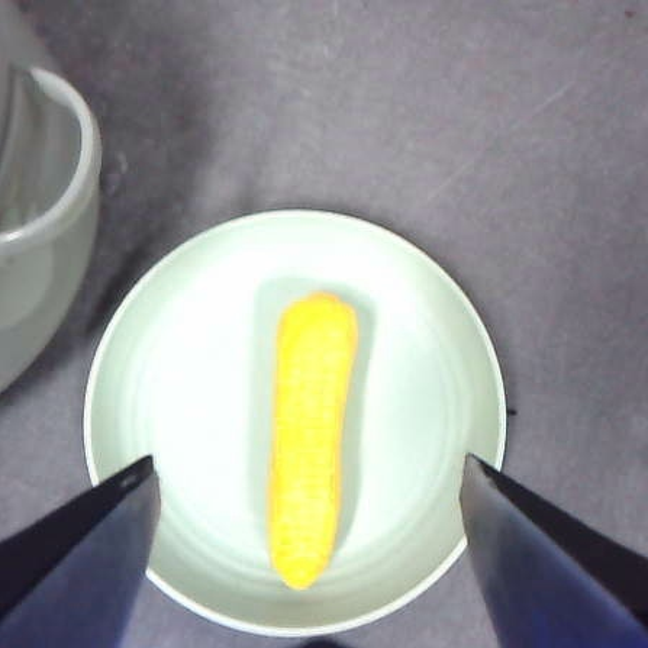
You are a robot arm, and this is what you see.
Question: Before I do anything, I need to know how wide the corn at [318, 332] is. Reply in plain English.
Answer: The corn at [318, 332] is roughly 3.1 centimetres across.

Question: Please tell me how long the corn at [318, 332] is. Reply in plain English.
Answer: The longest side of the corn at [318, 332] is approximately 13.5 centimetres.

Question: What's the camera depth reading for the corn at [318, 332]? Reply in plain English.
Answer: The scene depth at the corn at [318, 332] is 30.5 centimetres.

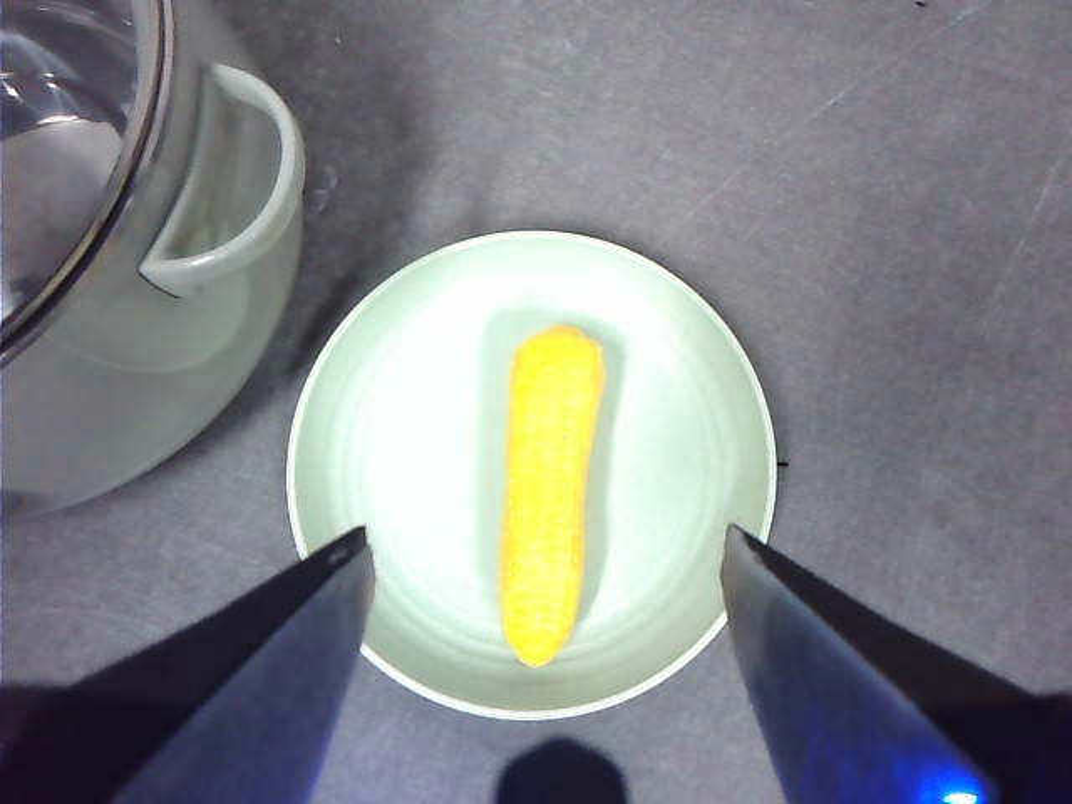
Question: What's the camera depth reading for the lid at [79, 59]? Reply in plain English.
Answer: The scene depth at the lid at [79, 59] is 33.0 centimetres.

